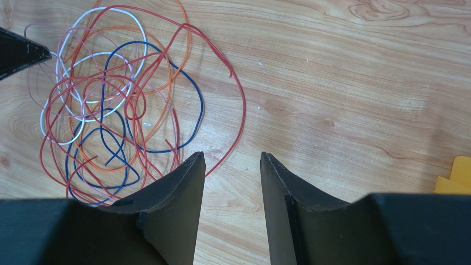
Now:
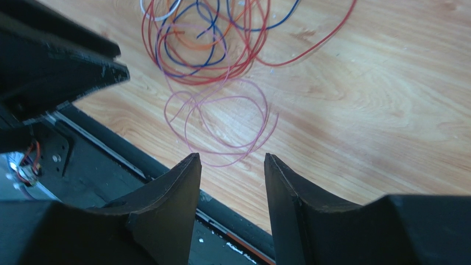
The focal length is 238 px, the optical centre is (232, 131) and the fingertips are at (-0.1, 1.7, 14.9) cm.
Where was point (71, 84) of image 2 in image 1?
out of view
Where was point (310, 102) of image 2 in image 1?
[230, 216]
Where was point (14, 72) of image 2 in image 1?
out of view
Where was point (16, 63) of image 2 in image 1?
out of view
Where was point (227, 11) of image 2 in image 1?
[133, 134]
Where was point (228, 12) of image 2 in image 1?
[134, 136]
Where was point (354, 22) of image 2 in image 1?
[254, 139]
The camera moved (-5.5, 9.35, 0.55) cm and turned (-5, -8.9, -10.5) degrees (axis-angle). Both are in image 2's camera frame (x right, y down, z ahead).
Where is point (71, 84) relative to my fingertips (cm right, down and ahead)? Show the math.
Same point in image 1: out of view, so can't triangulate
Depth by eye ≈ 17.1 cm
Right of the camera ≈ -11.7 cm
Down from the camera ≈ -3.5 cm
From the fingertips = (right, down, depth) - fingertips = (-11.7, -3.5, 17.1) - (-0.1, 1.7, 14.9) = (-11.6, -5.2, 2.2) cm
Between the fingers? no
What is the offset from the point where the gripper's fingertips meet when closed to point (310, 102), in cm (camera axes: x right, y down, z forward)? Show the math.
Same point in image 1: (230, 216)
Lens distortion: small
With the camera's turn undone = (230, 216) rotated by (5, 8.9, 10.5) degrees = (253, 195)
Parallax in y = 195 - 102 = 93 px
Pixels from centre = 195 - 131 = 64 px
Depth = (focal length · move down - pixels from centre · move ahead) / parallax = (238 · 9.35 - 64 · 0.55) / 93 = (2225.3 - 35.2) / 93 = 2190.1 / 93 = 23.5 cm
Right of the camera = (x - centre x) · depth / focal length = (310 - 232) · 23.5 / 238 = 7.7 cm
Down from the camera = (y - centre y) · depth / focal length = (102 - 131) · 23.5 / 238 = -2.9 cm
From the fingertips = (right, down, depth) - fingertips = (7.7, -2.9, 23.5) - (-0.1, 1.7, 14.9) = (7.8, -4.6, 8.6) cm
Between the fingers? no
